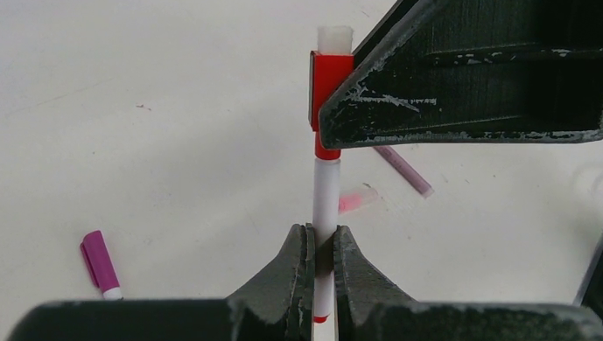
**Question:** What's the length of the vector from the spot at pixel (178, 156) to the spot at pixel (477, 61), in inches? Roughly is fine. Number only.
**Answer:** 10

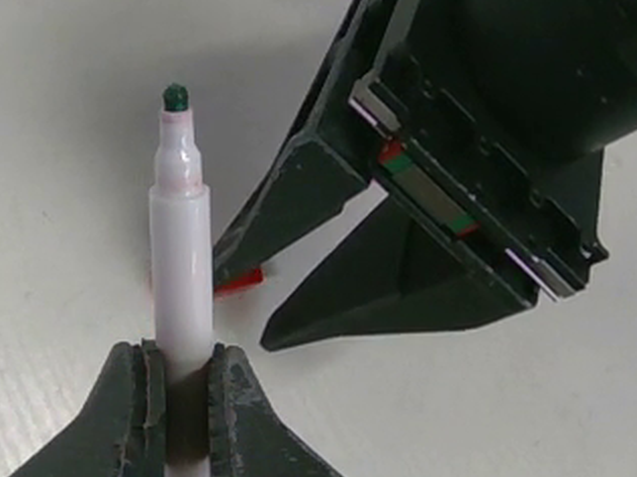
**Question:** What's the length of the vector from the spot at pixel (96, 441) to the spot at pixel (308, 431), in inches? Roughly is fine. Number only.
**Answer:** 8

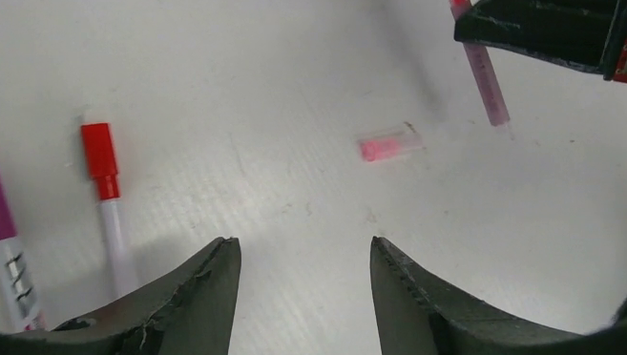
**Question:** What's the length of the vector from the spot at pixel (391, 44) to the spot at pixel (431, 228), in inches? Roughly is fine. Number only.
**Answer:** 5

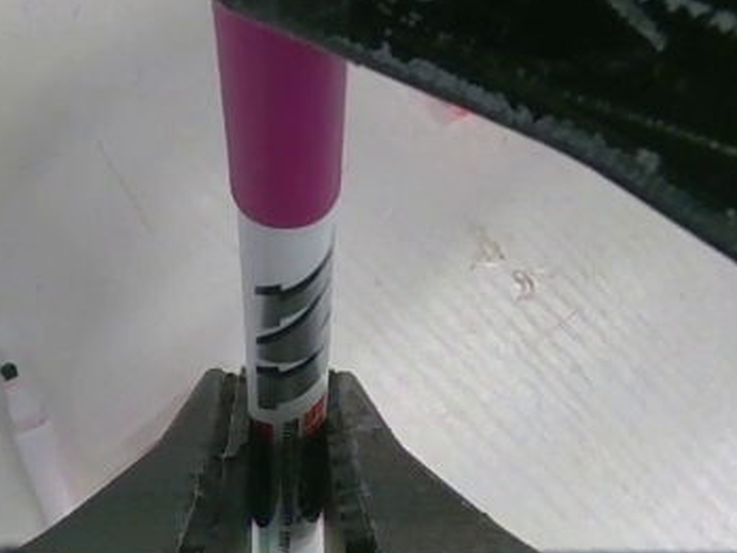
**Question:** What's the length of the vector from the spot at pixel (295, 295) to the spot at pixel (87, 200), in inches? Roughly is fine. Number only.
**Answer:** 5

